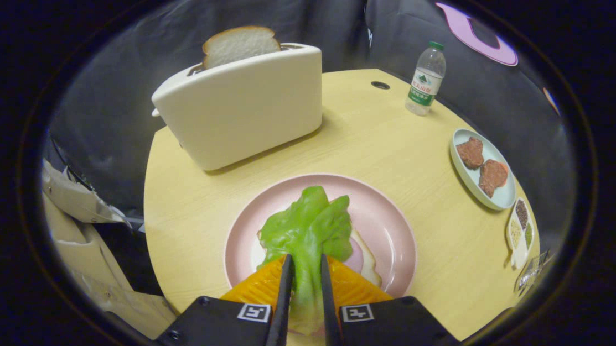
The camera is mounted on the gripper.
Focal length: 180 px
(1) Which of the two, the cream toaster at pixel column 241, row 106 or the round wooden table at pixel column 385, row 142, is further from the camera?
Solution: The round wooden table.
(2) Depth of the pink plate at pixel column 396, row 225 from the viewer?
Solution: About 17.9 centimeters.
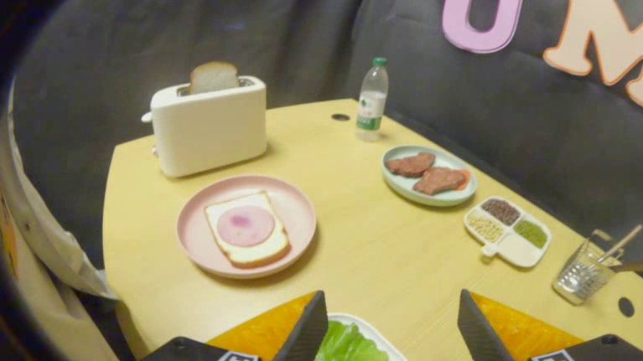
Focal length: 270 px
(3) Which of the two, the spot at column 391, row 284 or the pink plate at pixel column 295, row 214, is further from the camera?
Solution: The pink plate at pixel column 295, row 214.
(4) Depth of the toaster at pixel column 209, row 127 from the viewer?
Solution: About 46.6 centimeters.
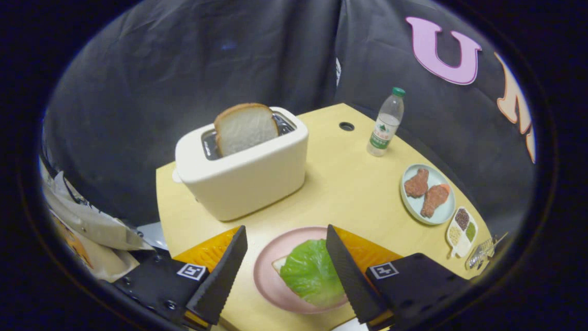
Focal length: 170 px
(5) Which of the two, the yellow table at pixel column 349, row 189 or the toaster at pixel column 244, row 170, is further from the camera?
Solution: The yellow table.
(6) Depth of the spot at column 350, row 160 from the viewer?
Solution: About 45.3 centimeters.
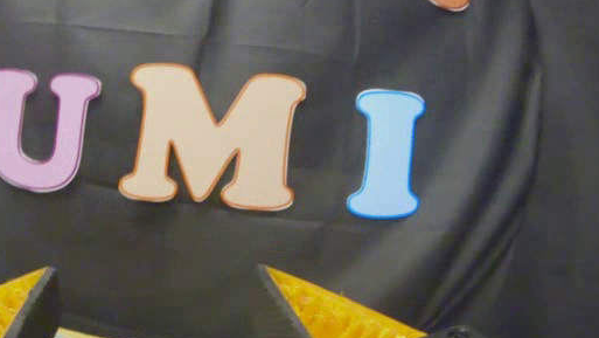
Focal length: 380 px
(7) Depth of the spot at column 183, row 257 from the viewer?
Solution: About 70.8 centimeters.
